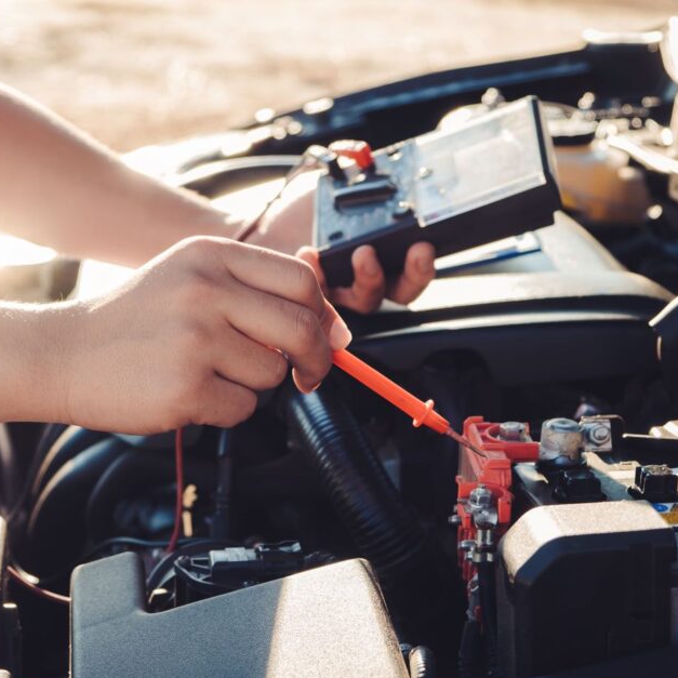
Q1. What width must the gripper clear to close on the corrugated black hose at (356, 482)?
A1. It's about 3.8 cm across.

